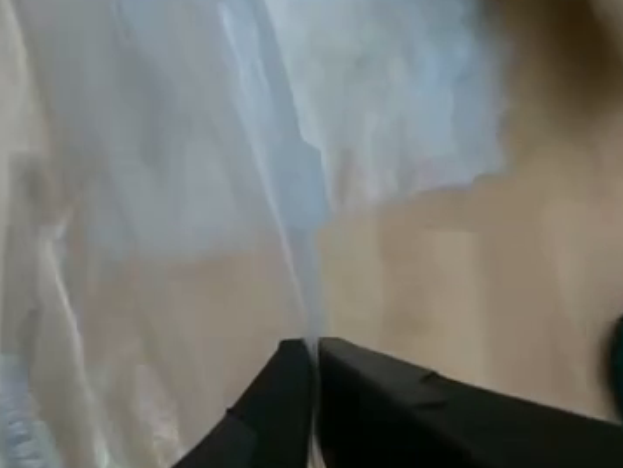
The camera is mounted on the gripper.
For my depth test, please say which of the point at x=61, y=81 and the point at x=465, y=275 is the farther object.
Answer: point at x=465, y=275
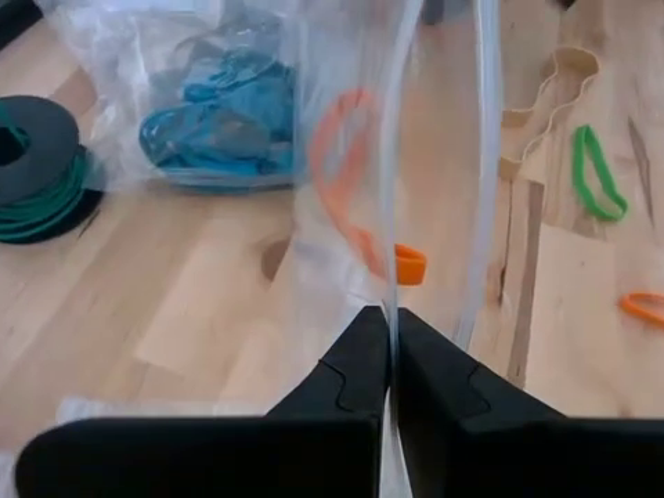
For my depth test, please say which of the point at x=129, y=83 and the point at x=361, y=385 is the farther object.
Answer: point at x=129, y=83
